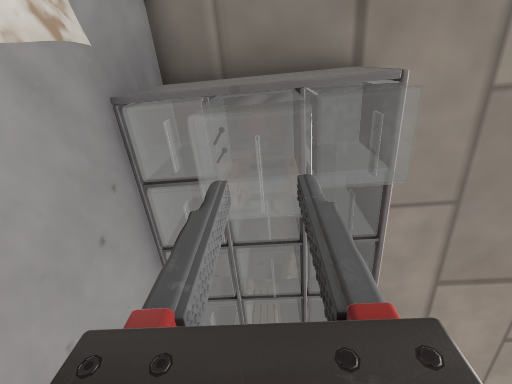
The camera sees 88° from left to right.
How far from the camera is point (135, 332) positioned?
0.061 metres

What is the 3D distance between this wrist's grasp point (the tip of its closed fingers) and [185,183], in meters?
0.172

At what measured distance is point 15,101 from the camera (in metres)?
0.172

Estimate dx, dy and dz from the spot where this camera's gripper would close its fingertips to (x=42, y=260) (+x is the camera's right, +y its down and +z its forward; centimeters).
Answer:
(-15.2, 4.9, 1.6)

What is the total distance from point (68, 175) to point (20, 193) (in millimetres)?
44

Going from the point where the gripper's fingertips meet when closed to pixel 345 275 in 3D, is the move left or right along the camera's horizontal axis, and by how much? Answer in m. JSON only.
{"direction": "right", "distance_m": 0.024}

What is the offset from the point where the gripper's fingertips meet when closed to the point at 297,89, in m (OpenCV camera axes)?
(0.040, -0.108, 0.116)

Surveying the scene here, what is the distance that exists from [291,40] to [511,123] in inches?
14.95

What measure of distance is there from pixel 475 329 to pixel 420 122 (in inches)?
21.92

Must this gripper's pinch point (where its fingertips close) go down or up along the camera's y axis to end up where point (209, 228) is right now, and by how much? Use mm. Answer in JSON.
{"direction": "down", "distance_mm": 18}

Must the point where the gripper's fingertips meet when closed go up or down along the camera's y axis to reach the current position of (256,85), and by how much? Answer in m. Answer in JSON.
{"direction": "up", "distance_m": 0.104}

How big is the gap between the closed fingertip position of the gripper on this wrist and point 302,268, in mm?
236

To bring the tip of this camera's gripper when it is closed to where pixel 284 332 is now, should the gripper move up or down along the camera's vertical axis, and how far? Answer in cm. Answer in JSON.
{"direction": "down", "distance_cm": 3.2}

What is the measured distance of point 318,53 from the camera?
0.395m

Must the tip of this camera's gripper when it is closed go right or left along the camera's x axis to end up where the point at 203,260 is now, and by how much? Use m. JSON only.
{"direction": "left", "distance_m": 0.024}

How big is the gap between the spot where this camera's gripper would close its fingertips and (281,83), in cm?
14.3

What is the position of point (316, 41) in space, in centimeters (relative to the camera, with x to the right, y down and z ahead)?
(8.8, -22.0, 38.9)

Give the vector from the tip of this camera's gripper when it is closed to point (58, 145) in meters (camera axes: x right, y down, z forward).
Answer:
(-0.156, -0.034, 0.037)

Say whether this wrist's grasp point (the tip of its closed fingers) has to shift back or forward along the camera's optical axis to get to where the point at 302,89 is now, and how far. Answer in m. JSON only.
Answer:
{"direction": "forward", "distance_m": 0.096}

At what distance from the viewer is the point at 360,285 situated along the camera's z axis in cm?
8.0
